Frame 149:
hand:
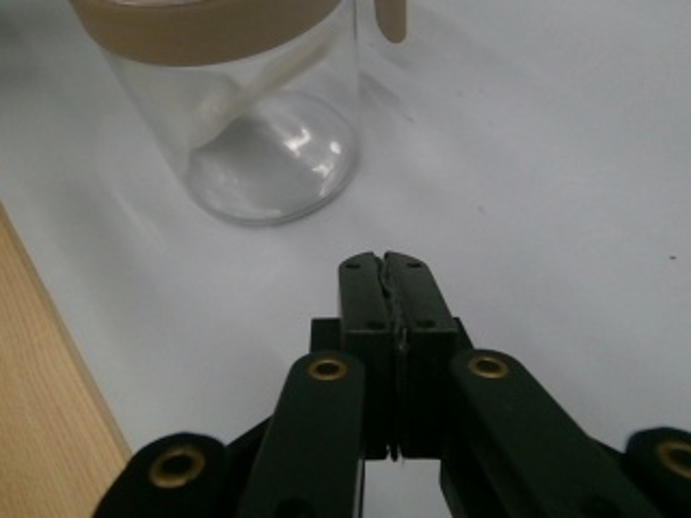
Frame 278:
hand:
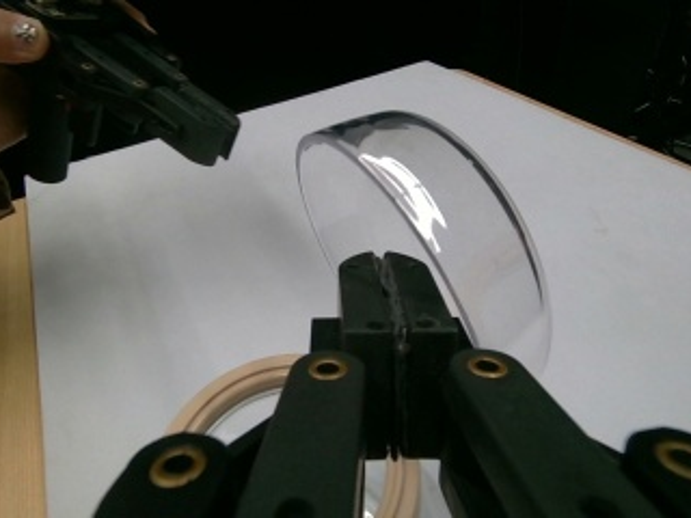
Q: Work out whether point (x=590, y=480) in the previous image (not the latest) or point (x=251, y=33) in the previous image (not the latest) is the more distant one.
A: Point (x=251, y=33) in the previous image (not the latest) is more distant.
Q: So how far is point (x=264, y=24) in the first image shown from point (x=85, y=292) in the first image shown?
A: Around 12.2 cm, point to point.
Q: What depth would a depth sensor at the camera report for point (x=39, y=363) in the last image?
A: The camera is 28.4 cm from point (x=39, y=363) in the last image.
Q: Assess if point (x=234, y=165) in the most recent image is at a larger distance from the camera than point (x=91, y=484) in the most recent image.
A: Yes
